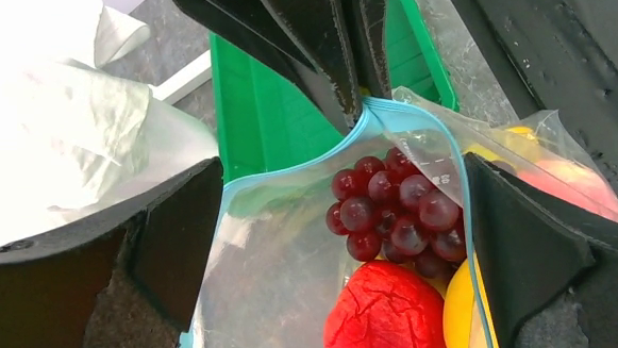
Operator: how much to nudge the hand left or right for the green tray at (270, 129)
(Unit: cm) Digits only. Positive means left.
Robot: 8.7
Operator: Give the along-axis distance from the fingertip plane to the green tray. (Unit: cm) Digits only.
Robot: 22.1
